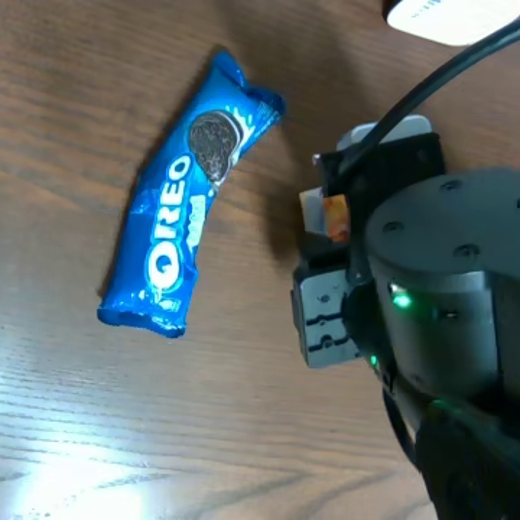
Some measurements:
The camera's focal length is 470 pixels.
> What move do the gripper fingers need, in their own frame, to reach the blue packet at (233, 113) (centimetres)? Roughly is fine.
Right: 3 centimeters, then up: 2 centimeters, then forward: 24 centimeters
